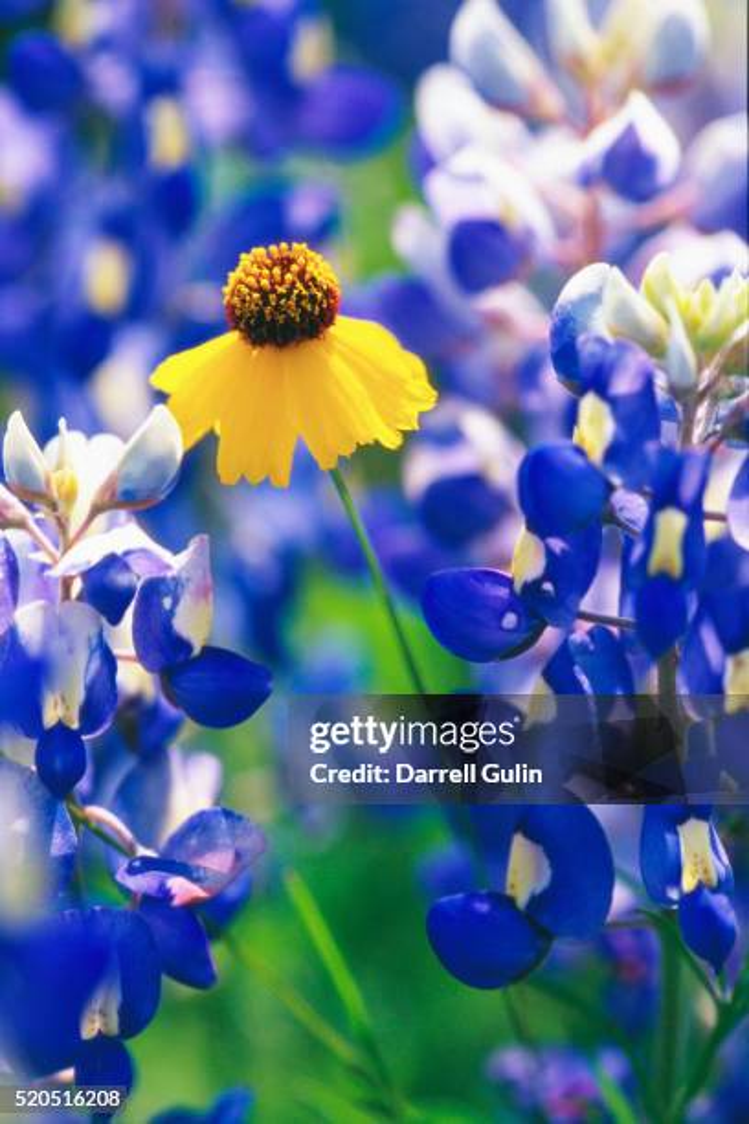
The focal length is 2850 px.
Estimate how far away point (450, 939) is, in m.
0.259
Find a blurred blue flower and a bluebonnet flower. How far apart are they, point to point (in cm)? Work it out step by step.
Blurred blue flower: at (527, 897), depth ~ 26.3 cm
Bluebonnet flower: at (669, 551), depth ~ 24.3 cm
Offset across the image ~ 3.4 cm
Depth offset = 26.3 - 24.3 = 2.0 cm
Straight-line distance = sqrt(offset across the image**2 + depth offset**2) = sqrt(3.4**2 + 2.0**2) = 3.9 cm
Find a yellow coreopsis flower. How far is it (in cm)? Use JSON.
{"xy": [290, 371], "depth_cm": 26.3}
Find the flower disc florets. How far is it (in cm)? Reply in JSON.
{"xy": [281, 294], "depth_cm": 26.1}
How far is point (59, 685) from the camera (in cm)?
24.9
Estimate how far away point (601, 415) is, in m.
0.244
